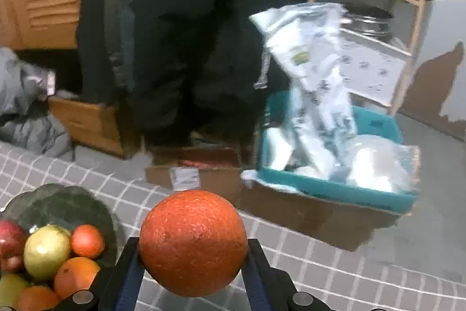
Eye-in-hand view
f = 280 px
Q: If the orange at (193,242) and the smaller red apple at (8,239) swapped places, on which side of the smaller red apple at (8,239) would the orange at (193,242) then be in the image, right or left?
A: left
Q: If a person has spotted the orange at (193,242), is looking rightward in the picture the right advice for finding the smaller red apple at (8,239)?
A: no
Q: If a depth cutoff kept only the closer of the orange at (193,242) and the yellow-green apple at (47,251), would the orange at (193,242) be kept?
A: yes
